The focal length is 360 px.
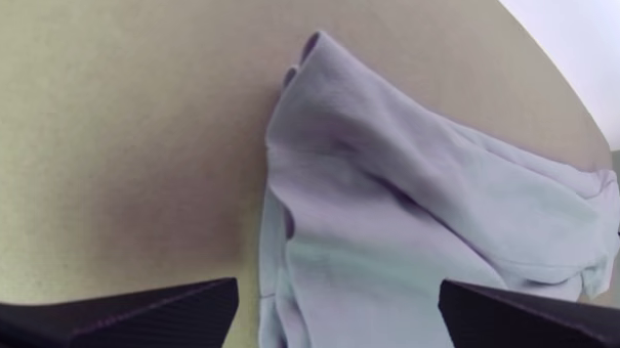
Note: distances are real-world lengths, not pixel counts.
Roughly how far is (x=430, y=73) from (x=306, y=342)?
0.178 metres

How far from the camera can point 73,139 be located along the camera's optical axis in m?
0.103

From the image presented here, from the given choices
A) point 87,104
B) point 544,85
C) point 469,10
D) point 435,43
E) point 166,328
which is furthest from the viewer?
point 544,85

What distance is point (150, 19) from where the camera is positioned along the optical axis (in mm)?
123

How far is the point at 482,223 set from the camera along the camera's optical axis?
0.195 meters

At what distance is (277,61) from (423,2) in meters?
0.143

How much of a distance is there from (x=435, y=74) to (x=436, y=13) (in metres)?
0.057

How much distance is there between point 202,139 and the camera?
131 millimetres

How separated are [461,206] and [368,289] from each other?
0.075 m

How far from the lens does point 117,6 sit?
115 mm

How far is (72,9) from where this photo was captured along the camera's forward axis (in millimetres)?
104

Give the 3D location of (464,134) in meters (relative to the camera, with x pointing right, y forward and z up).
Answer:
(0.097, 0.208, 0.026)

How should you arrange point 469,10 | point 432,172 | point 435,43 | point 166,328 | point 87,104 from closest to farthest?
point 166,328 < point 87,104 < point 432,172 < point 435,43 < point 469,10

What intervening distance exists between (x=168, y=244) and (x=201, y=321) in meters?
0.047

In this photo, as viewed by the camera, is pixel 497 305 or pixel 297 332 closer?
pixel 497 305

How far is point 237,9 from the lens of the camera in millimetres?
145

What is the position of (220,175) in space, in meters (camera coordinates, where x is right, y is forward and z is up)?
(-0.034, 0.133, 0.000)

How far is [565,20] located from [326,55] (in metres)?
0.448

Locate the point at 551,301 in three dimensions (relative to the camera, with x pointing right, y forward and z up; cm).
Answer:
(5.2, 6.0, -2.7)

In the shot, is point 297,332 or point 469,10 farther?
point 469,10

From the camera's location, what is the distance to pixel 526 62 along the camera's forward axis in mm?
333

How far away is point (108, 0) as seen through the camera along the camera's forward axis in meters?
0.113

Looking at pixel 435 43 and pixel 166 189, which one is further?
pixel 435 43
